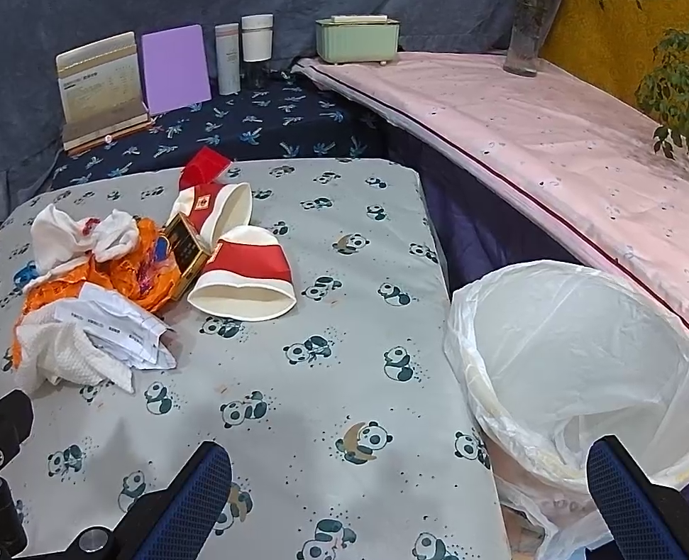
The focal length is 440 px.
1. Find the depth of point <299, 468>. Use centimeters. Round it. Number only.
26
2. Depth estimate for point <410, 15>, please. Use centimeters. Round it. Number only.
108
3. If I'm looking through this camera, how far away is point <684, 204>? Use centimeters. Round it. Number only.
50
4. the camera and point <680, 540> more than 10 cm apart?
no
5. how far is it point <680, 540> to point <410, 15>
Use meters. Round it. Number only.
1.31
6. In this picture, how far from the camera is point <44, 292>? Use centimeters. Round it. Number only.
37
